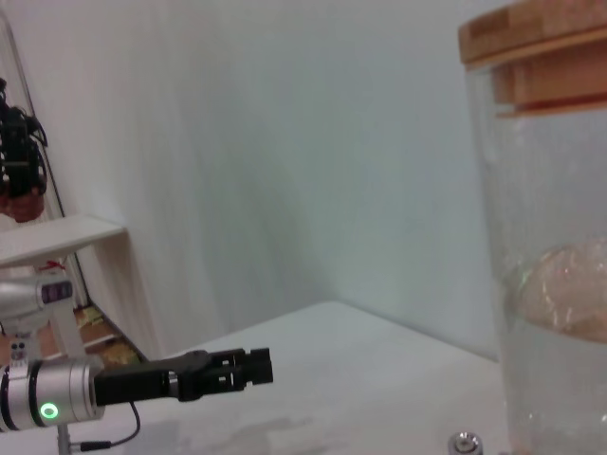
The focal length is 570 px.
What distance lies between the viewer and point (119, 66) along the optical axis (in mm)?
1658

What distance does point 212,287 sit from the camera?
145.5cm

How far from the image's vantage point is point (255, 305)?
124.7 cm

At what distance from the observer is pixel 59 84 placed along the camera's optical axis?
2439mm

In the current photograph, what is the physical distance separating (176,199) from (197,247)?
149 millimetres

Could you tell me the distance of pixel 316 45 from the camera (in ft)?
2.674

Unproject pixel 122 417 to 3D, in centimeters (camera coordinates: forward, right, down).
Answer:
(65.4, -21.1, 21.3)

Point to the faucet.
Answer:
(465,442)

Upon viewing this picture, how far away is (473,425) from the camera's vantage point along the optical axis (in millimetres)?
543

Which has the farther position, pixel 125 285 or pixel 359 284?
pixel 125 285

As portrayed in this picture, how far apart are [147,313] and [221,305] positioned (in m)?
0.834

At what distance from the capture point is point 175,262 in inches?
66.13

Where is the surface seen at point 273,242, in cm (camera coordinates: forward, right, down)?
(109.4, -7.0, 2.5)

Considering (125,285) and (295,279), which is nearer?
(295,279)

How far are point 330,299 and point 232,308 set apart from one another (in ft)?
1.540

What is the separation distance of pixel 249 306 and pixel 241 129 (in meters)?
0.409

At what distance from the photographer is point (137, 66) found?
1.506 metres

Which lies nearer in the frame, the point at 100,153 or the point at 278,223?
the point at 278,223
